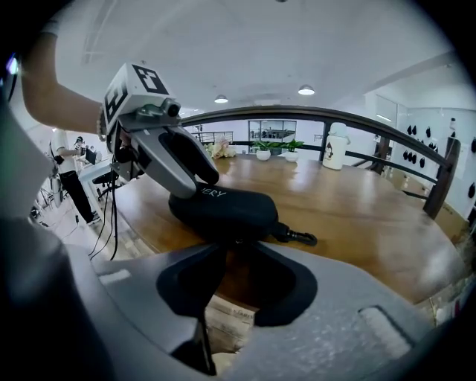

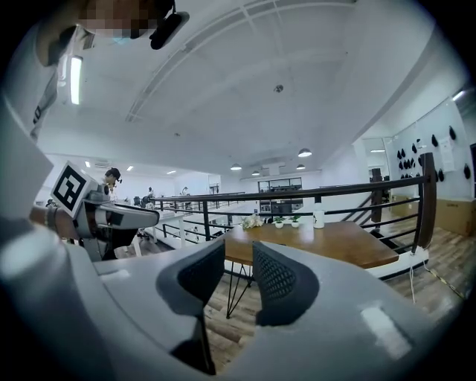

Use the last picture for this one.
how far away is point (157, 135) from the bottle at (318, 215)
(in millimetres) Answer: 4366 millimeters.
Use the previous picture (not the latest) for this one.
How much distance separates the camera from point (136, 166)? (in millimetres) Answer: 127 millimeters.
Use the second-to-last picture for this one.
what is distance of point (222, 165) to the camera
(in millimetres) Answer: 435 millimeters.
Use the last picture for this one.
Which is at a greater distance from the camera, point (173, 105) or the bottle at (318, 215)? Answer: Point (173, 105).
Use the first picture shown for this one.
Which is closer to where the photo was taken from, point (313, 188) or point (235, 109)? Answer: Point (313, 188).
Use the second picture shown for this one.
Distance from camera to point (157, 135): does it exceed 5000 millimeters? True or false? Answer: False.
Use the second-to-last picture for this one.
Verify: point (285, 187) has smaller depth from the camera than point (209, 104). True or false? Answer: True.
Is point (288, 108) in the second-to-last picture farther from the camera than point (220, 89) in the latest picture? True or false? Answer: False.
